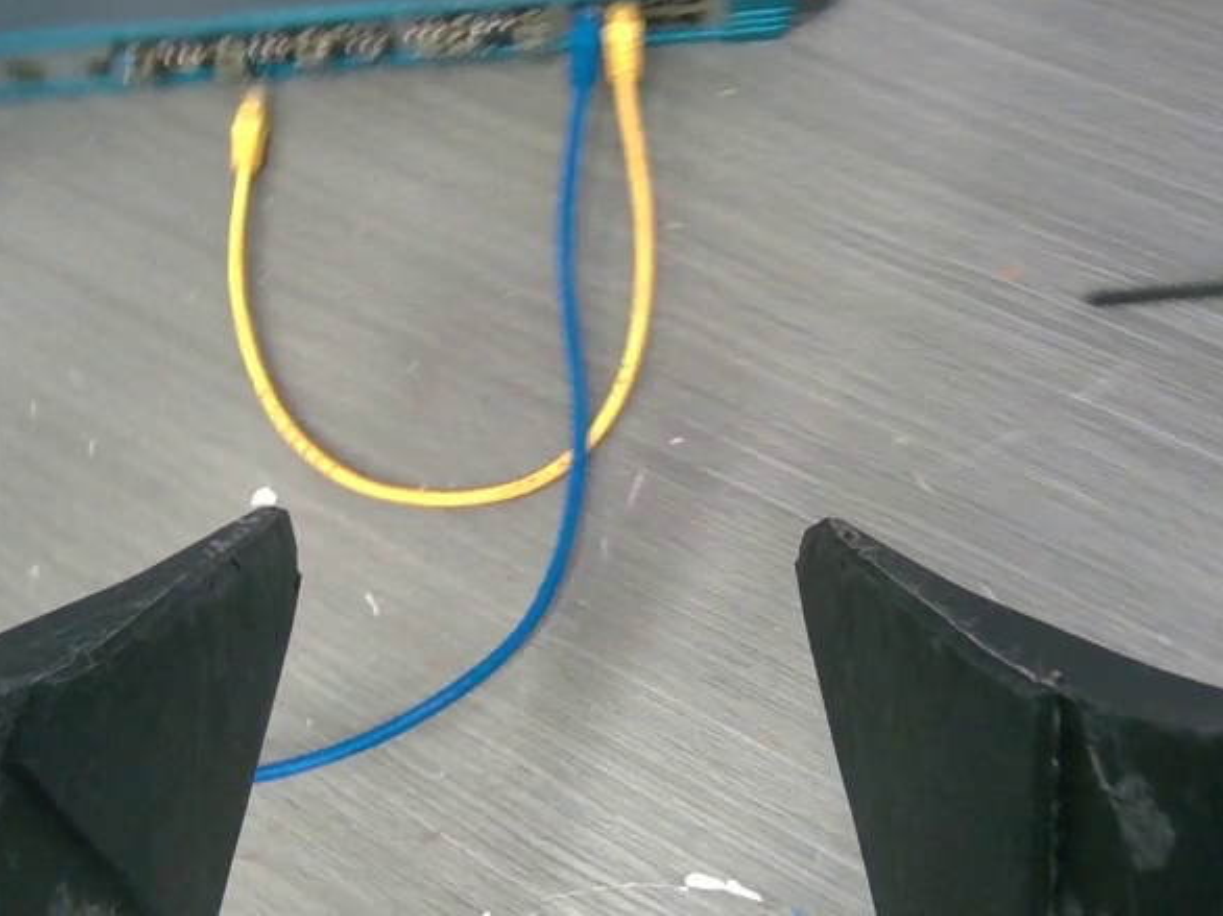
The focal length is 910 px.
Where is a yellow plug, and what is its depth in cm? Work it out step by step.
Location: (627, 30)
Edges: (624, 3), (624, 86)
Span in pixels = 86 - 3 = 83 px
True span ≈ 3.4 cm
Distance = focal length × true span / span in pixels = 910 × 3.4 / 83 = 37.3 cm
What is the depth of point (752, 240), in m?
0.370
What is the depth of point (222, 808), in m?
0.117
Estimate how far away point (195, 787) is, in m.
0.108
